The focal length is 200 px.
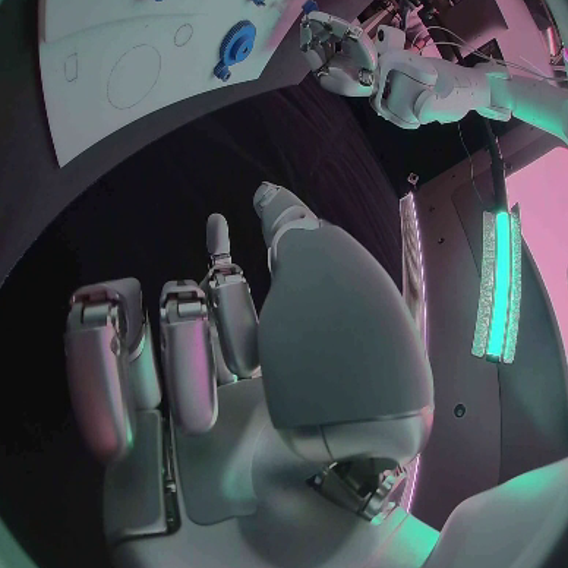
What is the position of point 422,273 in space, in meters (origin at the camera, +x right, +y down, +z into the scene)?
(1.349, -0.060, 1.668)

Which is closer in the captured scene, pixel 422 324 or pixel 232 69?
pixel 232 69

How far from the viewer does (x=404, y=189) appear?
2440 millimetres

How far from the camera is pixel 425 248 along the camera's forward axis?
5.863 ft

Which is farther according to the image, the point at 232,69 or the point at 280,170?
the point at 280,170

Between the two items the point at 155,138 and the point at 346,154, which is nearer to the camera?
the point at 155,138

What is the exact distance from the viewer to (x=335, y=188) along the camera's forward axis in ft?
3.719

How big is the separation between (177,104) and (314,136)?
3.467 ft

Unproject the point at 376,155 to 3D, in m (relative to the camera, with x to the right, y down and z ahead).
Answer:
(1.271, -1.342, 2.264)

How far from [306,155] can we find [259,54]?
0.749m

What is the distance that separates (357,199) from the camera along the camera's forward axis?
4.465 ft

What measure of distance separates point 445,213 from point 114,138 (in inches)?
103.75

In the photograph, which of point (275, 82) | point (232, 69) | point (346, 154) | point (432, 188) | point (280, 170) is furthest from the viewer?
point (432, 188)

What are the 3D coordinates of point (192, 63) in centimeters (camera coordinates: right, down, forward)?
(-11.3, -22.2, 16.8)

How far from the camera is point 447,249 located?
1.557 metres

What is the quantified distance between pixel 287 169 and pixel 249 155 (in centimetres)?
21.6

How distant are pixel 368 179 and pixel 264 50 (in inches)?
67.06

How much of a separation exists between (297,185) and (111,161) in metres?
0.764

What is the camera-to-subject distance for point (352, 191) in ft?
4.308

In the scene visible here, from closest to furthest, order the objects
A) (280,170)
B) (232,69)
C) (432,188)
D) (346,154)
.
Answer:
(232,69) → (280,170) → (346,154) → (432,188)

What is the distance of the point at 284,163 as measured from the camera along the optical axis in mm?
812

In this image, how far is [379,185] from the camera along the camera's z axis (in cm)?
194.9

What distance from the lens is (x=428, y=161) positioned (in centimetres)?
207.2
